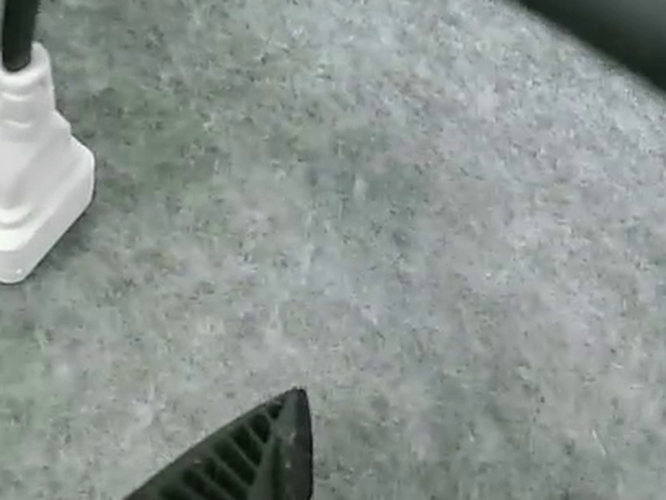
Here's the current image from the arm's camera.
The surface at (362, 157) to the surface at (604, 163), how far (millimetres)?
Just about 84 mm.

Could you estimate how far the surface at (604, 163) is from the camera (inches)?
Close to 9.1 in.

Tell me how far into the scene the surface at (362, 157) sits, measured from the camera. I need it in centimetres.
Approximately 20.4 cm.

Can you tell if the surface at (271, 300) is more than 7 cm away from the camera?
Yes.

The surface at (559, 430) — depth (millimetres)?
It's about 189 mm away.

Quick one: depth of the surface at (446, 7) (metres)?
Roughly 0.237 m from the viewpoint.

